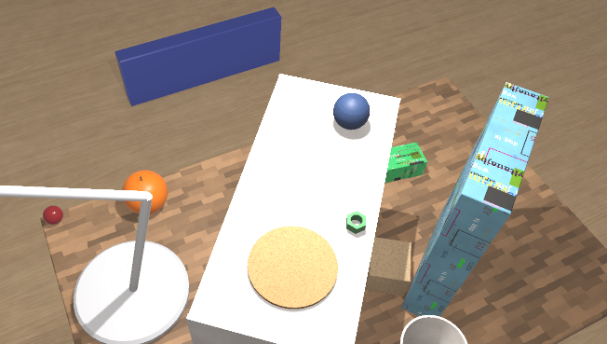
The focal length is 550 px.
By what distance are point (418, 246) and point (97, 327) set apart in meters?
0.503

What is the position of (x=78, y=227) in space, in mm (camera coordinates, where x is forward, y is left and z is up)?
(867, 362, -90)

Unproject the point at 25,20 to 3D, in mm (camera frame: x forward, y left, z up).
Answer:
(2477, 1275, 696)

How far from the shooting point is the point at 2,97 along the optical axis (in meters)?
2.184

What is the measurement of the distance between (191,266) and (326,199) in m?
0.337

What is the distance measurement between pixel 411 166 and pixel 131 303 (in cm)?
50.1

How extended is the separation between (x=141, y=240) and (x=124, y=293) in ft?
0.498

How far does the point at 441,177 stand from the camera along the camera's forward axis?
3.209ft

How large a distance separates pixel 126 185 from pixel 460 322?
54.8 centimetres

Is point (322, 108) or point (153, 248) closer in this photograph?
point (322, 108)

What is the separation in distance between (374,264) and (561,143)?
67.21 inches

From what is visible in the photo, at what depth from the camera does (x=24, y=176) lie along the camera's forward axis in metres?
1.959

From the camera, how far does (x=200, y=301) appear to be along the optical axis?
1.685ft

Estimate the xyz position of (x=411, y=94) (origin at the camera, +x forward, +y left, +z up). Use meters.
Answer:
(1.098, -0.211, 0.151)

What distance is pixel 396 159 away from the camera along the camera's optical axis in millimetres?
945

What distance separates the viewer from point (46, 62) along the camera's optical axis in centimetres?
231.8

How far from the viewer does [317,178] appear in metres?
0.610

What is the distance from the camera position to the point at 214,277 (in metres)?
0.530

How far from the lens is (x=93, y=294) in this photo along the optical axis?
78.3 cm
